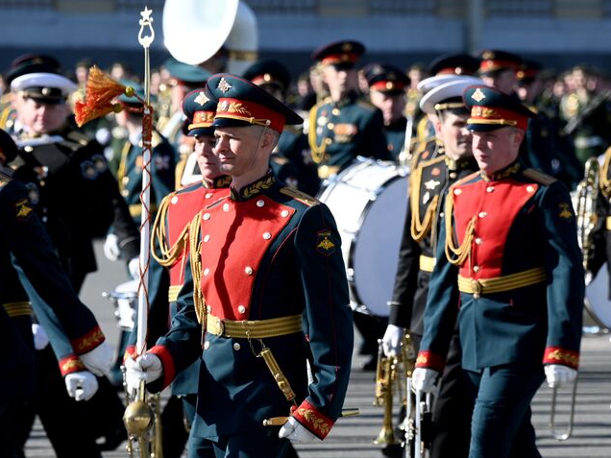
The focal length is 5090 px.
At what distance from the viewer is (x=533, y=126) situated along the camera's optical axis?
26.4 metres

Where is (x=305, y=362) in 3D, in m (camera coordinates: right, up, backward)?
(0.00, -0.37, -14.12)

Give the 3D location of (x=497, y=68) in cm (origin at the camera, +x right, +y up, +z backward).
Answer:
(95, 79, -2524)

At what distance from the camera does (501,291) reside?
17329 millimetres

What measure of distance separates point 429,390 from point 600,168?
574cm

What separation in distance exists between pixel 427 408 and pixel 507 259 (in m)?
2.75

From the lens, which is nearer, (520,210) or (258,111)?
(258,111)

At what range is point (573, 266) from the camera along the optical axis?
1699 centimetres

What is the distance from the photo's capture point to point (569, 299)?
55.8 feet

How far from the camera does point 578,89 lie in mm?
54229

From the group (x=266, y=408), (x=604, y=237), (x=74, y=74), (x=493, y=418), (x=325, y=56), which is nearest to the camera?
(x=266, y=408)

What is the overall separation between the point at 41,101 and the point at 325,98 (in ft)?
32.9

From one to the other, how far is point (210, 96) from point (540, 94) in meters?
35.0

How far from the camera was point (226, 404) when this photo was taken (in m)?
14.0

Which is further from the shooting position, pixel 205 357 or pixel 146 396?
pixel 146 396

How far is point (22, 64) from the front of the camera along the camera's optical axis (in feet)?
83.8

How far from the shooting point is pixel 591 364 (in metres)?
31.8

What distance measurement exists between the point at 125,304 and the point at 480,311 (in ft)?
19.2

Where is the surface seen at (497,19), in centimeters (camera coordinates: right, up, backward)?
(271, 296, -7207)

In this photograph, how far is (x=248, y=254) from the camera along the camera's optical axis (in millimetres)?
14086

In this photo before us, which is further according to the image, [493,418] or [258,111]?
[493,418]

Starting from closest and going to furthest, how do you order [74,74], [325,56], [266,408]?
1. [266,408]
2. [325,56]
3. [74,74]

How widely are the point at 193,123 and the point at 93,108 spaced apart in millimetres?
2363
